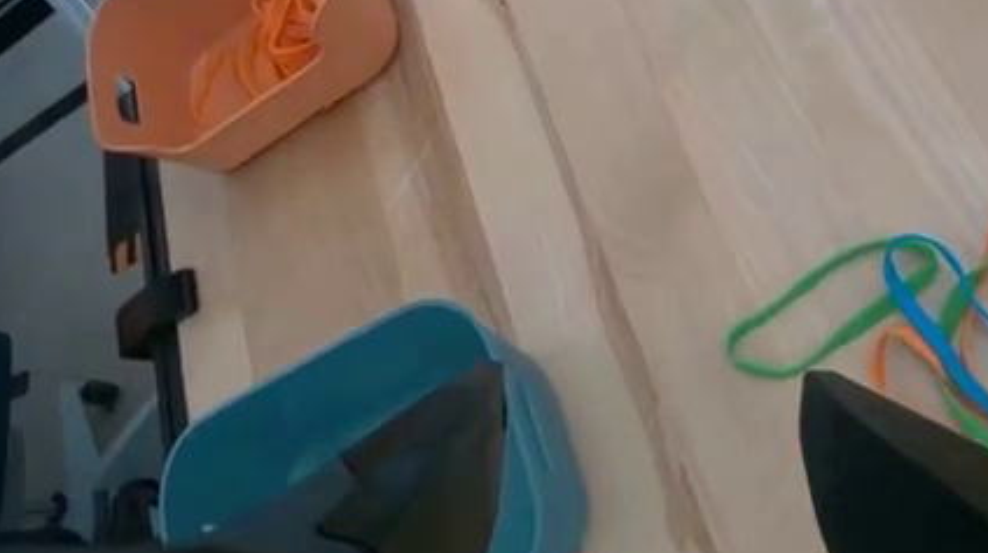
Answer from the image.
**Compared with the spot now at the image centre, does the orange basket at x=174, y=12 slip out of the picture later or earlier when the camera turns left? Format: JSON**
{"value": "later"}

**A puck slides from the orange basket at x=174, y=12 horizontally toward the left border of the image. Will it go over the image's central vertical line? Format: JSON**
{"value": "no"}

